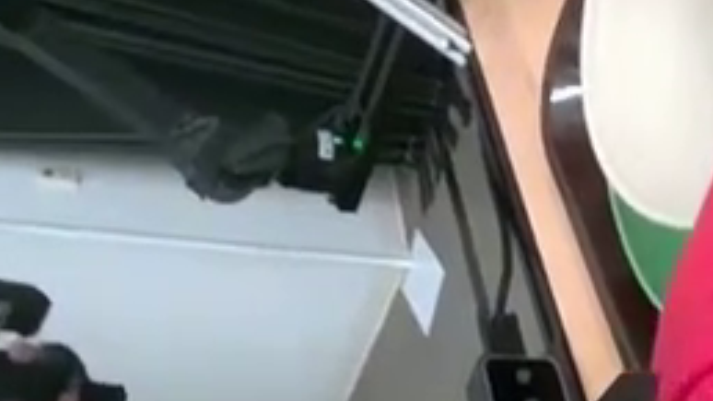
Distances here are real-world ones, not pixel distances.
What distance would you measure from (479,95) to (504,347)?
231mm

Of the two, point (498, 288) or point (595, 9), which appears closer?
point (595, 9)

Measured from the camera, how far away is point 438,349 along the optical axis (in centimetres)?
279.5

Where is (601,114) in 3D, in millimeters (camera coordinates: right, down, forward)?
(95, -34, 342)

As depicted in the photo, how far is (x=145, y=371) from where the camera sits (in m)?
3.33

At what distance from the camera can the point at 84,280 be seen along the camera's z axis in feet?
9.96

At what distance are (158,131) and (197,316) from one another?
2401mm

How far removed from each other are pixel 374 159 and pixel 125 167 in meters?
2.29

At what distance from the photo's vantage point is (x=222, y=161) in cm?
87.0

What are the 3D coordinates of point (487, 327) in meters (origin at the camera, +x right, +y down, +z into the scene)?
(0.075, 0.072, 0.503)

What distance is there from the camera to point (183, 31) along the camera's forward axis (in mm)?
2861

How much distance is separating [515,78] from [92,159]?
2616 mm

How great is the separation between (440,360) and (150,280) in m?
0.97

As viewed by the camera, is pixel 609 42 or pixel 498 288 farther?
pixel 498 288

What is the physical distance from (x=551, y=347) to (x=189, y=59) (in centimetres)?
253.0

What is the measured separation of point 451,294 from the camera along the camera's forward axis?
2752 mm

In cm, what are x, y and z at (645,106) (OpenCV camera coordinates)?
(11.4, -3.8, 34.3)

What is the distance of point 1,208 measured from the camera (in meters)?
2.89

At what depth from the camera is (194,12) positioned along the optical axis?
111.38 inches

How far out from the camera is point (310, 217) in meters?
3.16
